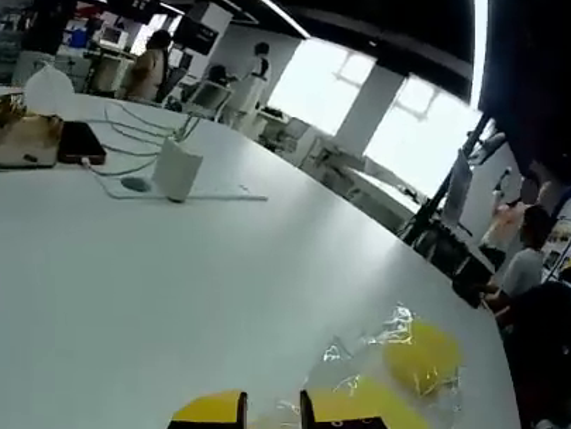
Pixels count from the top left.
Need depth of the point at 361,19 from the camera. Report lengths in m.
That's 3.97 meters.
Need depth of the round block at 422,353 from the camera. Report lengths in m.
That's 0.24 meters.
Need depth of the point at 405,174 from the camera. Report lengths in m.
That's 4.58 meters.
